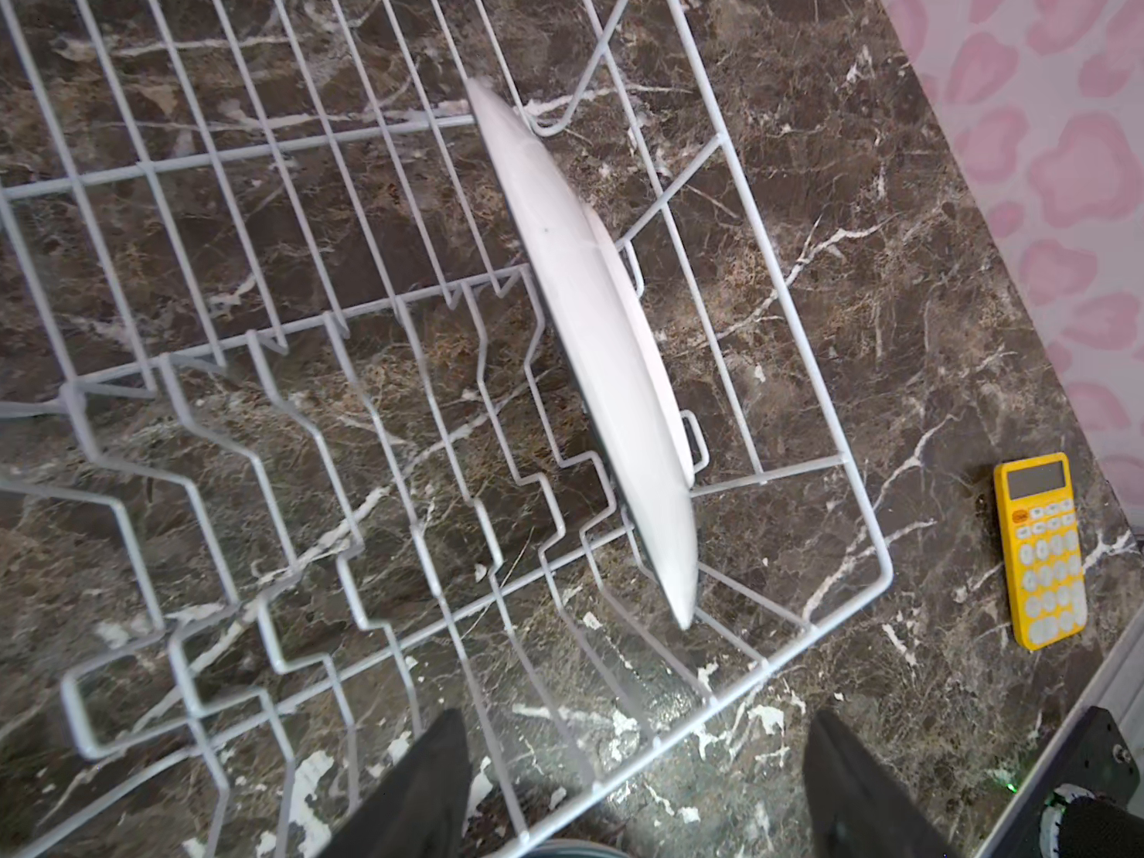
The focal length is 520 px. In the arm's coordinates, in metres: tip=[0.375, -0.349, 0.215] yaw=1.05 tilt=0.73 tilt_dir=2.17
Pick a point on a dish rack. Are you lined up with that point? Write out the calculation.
Dish rack: pixel (393, 377)
Spot straight below the gripper: (491, 613)
Error right in the picture ≈ -0.055 m
Error up in the picture ≈ 0.115 m
Picture right, in the arm's axes = (cos(yaw), sin(yaw)) = (cos(1.05), sin(1.05)) = (0.498, 0.867)
Picture up, in the arm's axes = (-sin(yaw), cos(yaw)) = (-0.867, 0.498)
Move = error right * picture right + error up * picture up = -0.055 * (0.498, 0.867) + 0.115 * (-0.867, 0.498) = (-0.127, 0.010) m
New position = tip + move = (0.375, -0.349) + (-0.127, 0.010) = (0.248, -0.339) m
Length of the move = sqrt((-0.127)^2 + 0.010^2) = 0.127 m
Lined up (within 0.02 m)? 0.127 >= 0.02, so no
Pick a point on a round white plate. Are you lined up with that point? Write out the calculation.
Round white plate: pixel (634, 416)
Spot straight below the gripper: (491, 613)
Error right in the picture ≈ 0.010 m
Error up in the picture ≈ 0.062 m
Picture right, in the arm's axes = (cos(yaw), sin(yaw)) = (cos(1.05), sin(1.05)) = (0.498, 0.867)
Picture up, in the arm's axes = (-sin(yaw), cos(yaw)) = (-0.867, 0.498)
Move = error right * picture right + error up * picture up = 0.010 * (0.498, 0.867) + 0.062 * (-0.867, 0.498) = (-0.049, 0.040) m
New position = tip + move = (0.375, -0.349) + (-0.049, 0.040) = (0.326, -0.309) m
Length of the move = sqrt((-0.049)^2 + 0.040^2) = 0.063 m
Lined up (within 0.02 m)? 0.063 >= 0.02, so no
